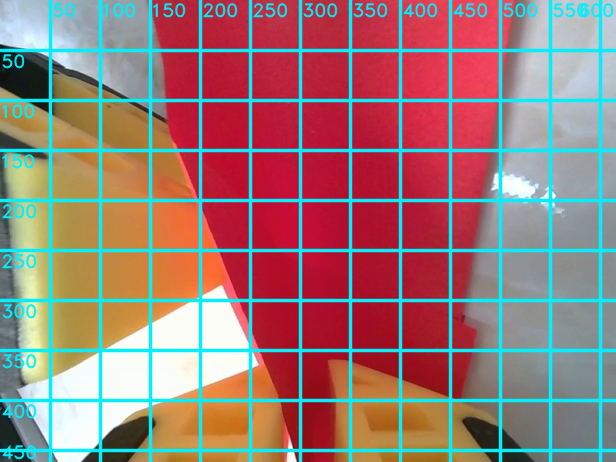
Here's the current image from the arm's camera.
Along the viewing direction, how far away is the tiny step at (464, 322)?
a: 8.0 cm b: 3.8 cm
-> a
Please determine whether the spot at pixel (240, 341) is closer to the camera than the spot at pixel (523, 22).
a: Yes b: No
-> b
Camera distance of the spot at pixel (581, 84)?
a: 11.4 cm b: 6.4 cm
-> b
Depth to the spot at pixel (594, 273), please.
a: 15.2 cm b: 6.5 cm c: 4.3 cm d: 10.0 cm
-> b
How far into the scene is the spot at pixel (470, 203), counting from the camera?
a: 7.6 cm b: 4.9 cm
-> a
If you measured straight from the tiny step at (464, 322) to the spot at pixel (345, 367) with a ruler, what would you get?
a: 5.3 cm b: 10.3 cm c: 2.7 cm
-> c
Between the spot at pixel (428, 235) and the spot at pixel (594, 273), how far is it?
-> 3.0 cm
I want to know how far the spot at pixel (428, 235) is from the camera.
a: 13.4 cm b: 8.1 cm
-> b
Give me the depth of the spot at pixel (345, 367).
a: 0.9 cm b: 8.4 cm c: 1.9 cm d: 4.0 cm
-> b
